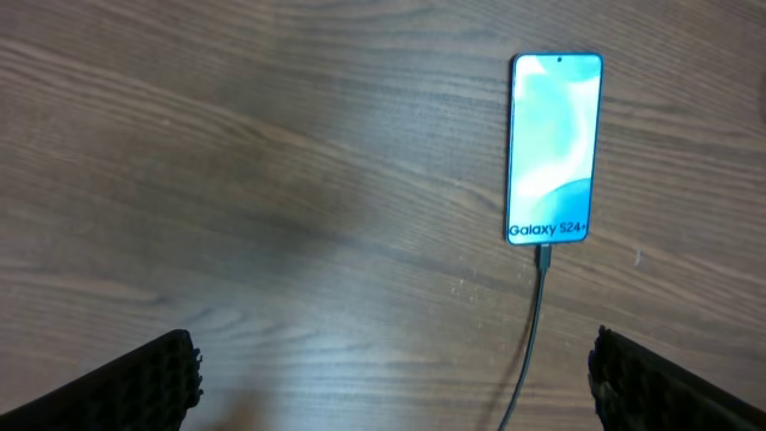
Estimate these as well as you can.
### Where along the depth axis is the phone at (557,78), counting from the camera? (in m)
Its depth is about 0.308 m.

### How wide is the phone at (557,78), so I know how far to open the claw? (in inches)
2.9 in or so.

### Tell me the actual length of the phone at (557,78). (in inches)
My estimate is 6.1 in.

